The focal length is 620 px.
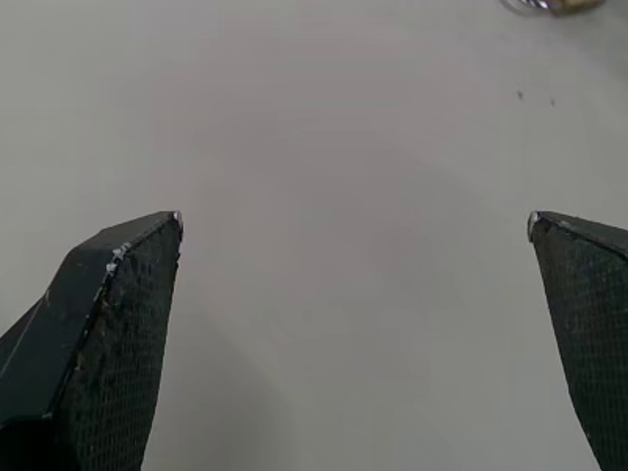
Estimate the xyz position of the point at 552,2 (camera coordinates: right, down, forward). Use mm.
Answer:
(97, -95, 244)

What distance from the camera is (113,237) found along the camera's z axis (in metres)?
0.08

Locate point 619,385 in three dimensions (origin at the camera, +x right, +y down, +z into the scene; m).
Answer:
(0.037, 0.018, 0.077)

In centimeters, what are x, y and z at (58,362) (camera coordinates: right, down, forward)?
(-2.6, 1.3, 6.2)

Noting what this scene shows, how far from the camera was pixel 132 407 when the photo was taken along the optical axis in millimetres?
76

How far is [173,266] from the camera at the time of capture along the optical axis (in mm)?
96

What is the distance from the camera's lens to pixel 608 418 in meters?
0.08

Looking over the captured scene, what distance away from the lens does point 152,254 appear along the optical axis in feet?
0.28

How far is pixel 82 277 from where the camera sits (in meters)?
0.07

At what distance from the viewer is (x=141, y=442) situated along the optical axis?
79 millimetres

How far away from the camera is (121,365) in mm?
74

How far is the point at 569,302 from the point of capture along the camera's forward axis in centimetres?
9.2
